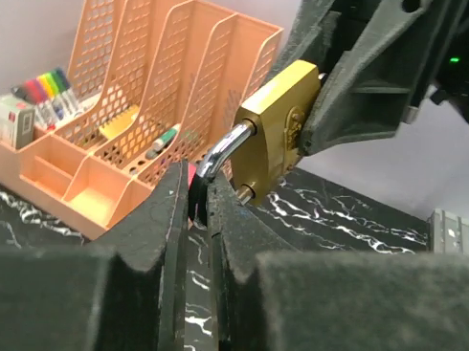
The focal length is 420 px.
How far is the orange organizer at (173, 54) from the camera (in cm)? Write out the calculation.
Actual span ≈ 42.0 cm
Edge pixels: (44, 209), (202, 0)
Span in the image = √((202 - 44)² + (209 - 0)²) = 262 px
Distance from the camera = focal length · actual span / span in the image = 420 · 42.0 / 262 = 67.3 cm
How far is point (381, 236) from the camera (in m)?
0.709
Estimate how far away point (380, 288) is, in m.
0.032
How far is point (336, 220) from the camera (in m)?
0.728
